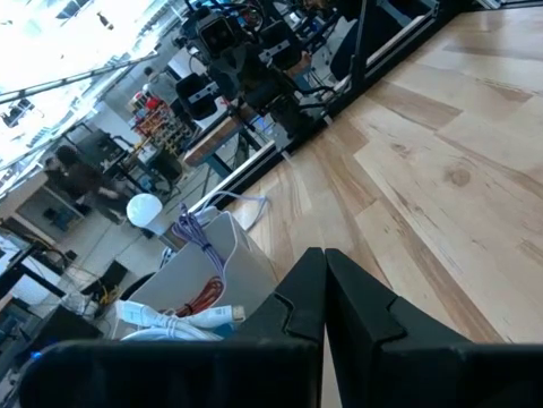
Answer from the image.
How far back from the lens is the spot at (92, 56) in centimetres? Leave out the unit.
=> 446.0
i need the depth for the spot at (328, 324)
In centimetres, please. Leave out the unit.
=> 9.2
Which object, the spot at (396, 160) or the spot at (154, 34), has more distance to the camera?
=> spot at (154, 34)
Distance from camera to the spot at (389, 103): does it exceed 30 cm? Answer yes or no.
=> yes
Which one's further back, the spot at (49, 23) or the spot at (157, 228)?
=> spot at (49, 23)
